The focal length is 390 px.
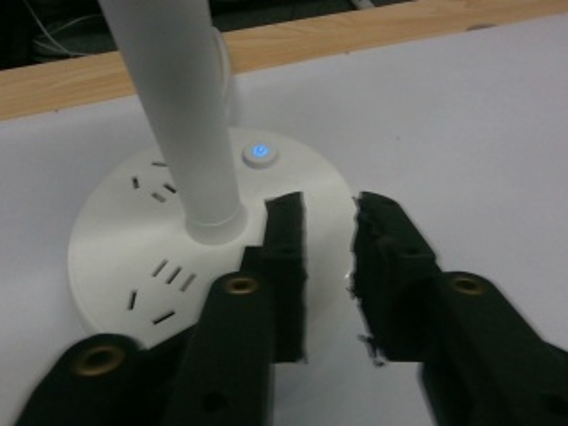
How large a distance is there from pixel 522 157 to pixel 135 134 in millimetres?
227

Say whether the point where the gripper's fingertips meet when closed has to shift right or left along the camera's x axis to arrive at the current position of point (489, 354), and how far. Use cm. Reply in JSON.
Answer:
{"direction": "right", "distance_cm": 1.7}

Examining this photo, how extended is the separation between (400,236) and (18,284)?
0.565 ft

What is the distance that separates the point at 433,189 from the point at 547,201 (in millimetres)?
59

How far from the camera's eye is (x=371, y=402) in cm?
14.2

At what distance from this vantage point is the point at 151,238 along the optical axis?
15.1cm

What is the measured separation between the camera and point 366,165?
8.46 inches

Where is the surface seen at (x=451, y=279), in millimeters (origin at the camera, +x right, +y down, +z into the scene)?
(32, 13, 72)

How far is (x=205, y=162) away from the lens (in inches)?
4.69

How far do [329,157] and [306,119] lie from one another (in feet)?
0.115

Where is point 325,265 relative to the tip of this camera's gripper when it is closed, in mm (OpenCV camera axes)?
(3, 12, 32)

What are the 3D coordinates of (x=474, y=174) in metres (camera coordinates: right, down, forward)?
(0.105, -0.021, 0.209)

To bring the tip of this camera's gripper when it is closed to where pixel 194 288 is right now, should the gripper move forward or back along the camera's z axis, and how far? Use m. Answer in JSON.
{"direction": "forward", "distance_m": 0.026}

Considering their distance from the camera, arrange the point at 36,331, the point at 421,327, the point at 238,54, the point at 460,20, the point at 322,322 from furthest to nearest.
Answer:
1. the point at 460,20
2. the point at 238,54
3. the point at 36,331
4. the point at 322,322
5. the point at 421,327

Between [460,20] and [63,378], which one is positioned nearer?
[63,378]

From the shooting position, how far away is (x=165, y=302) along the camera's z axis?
0.446 feet

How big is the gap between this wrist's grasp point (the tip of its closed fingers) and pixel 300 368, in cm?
6.5

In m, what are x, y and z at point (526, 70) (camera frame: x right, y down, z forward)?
(0.173, -0.102, 0.268)

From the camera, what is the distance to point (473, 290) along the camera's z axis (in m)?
0.070

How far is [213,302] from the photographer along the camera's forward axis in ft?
0.225

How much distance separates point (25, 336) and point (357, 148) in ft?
0.605

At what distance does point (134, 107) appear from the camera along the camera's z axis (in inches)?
9.82

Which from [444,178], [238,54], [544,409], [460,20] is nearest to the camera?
[544,409]

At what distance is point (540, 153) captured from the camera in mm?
218

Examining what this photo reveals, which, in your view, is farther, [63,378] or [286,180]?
[286,180]

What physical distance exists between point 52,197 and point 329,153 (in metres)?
0.151

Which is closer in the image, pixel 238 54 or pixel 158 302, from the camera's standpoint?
pixel 158 302
